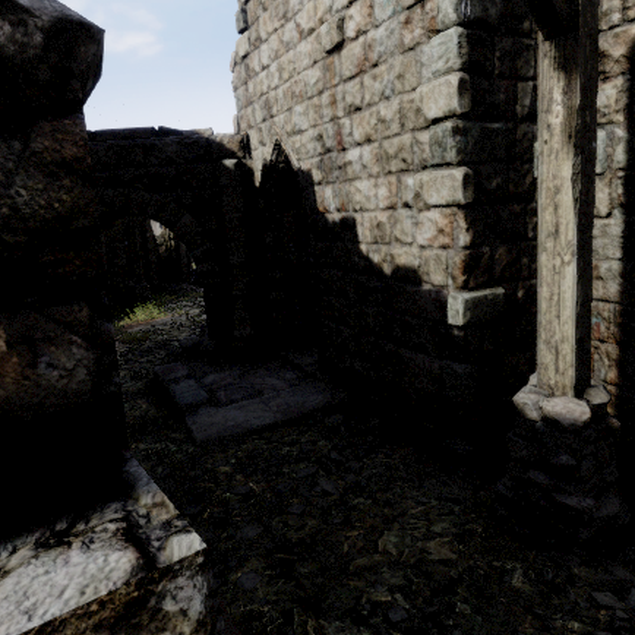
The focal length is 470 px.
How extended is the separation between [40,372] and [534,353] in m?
5.38

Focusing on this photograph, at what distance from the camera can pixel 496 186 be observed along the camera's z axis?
15.8 feet

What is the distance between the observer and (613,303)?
15.4 ft

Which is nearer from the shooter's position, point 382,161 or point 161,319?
point 382,161

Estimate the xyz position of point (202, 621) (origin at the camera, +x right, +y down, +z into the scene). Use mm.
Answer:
(-243, 626, 1010)

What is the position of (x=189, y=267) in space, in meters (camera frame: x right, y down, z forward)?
(-11.19, -4.53, 39.77)

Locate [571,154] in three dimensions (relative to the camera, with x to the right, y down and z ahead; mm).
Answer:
(1808, -1185, 3385)

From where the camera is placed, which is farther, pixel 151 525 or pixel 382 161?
pixel 382 161

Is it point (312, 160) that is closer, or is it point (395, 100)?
point (395, 100)

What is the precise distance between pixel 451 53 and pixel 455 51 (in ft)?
0.14

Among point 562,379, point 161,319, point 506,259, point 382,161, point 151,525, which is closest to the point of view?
point 151,525

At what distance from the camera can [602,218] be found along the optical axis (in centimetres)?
460

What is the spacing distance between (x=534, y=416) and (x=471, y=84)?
3083 millimetres

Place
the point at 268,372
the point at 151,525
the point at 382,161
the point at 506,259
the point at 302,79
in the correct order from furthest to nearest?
the point at 268,372 > the point at 302,79 > the point at 382,161 > the point at 506,259 > the point at 151,525

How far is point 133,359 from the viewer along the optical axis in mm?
11380

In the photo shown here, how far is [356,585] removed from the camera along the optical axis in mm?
3508

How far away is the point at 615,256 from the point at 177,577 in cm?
487

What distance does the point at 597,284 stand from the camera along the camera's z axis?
477 cm

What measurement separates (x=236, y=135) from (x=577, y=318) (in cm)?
711

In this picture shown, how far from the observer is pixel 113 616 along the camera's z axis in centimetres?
92

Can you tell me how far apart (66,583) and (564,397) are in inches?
147

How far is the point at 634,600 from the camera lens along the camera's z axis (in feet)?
11.0

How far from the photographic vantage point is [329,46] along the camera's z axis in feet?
19.2
